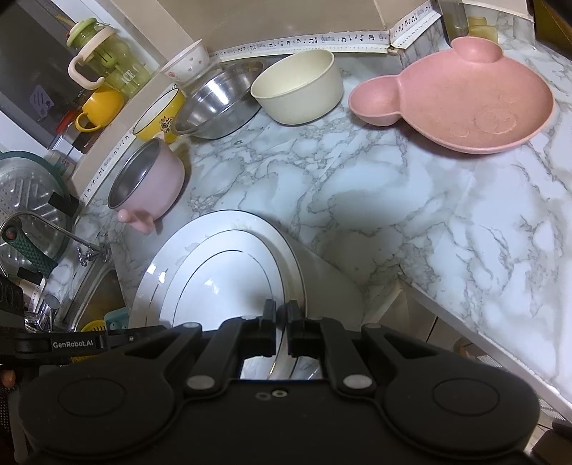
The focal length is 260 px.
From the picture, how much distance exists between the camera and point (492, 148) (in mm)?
147

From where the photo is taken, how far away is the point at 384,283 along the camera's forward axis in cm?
17.6

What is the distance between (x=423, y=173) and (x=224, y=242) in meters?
0.175

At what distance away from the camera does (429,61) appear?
0.212 metres

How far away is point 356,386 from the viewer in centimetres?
5.4

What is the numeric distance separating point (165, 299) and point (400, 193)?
0.732ft

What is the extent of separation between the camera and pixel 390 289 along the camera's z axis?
17.3cm

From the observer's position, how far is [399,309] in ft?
0.544

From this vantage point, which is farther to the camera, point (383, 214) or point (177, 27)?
point (177, 27)

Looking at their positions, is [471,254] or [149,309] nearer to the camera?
[471,254]

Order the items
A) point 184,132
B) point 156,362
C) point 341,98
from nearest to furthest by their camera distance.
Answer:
point 156,362
point 341,98
point 184,132

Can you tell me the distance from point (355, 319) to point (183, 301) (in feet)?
0.467

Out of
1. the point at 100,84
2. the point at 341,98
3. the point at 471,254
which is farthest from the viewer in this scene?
the point at 100,84

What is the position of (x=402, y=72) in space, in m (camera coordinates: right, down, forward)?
(0.128, -0.179, 0.218)

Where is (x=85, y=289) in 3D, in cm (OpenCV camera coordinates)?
(-42.5, 10.2, 45.8)

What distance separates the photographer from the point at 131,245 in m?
0.380

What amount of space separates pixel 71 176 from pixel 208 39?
1.417ft

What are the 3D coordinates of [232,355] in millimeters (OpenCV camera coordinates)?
(-14, 32, 71)

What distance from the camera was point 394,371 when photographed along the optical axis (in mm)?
59

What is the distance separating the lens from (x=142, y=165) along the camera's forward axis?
37.2 cm

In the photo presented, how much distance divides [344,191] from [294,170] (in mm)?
67

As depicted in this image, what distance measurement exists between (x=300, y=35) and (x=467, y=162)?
28.1 centimetres

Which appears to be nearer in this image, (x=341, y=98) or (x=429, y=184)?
(x=429, y=184)
